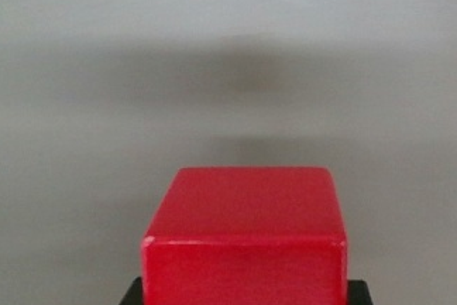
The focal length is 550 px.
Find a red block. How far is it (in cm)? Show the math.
Pixel: (243, 246)
Edges: (144, 288), (346, 288)
Size in pixels = 346 − 144 = 202 px
Physical size ≈ 5.0 cm
Depth = focal length × physical size ÷ size in pixels = 550 × 5.0 ÷ 202 = 13.6 cm
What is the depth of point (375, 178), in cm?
28.6
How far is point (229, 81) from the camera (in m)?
0.272
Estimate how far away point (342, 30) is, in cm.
27.0
